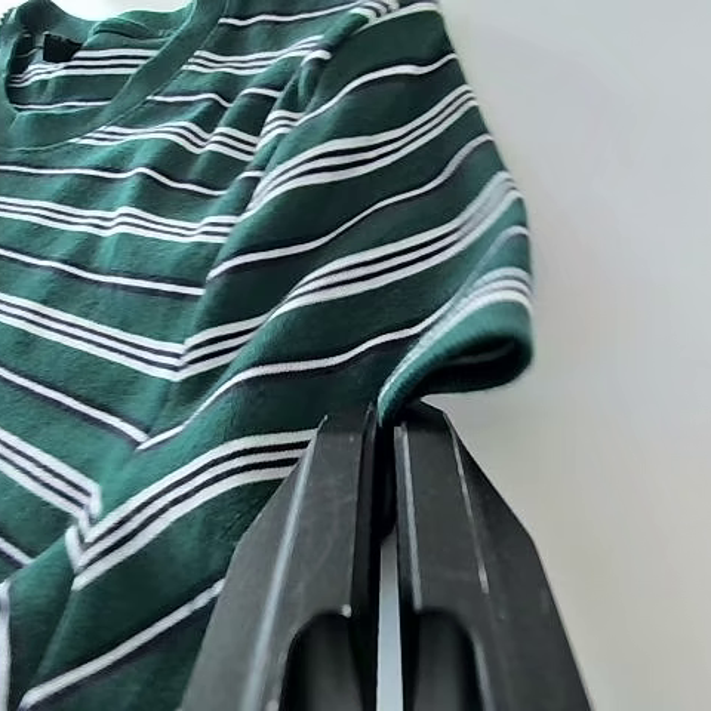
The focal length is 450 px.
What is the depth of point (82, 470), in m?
0.115
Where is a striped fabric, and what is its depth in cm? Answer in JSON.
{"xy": [292, 282], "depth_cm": 11.3}
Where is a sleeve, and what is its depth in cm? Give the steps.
Pixel: (387, 193)
Edge pixels: (285, 262), (502, 166)
Size in the image = √((502 − 285)² + (262 − 166)²) = 237 px
Actual size ≈ 6.1 cm
Distance = focal length × actual size ÷ size in the image = 450 × 6.1 ÷ 237 = 11.6 cm
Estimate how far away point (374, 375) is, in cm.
9.8
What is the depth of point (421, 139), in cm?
12.2
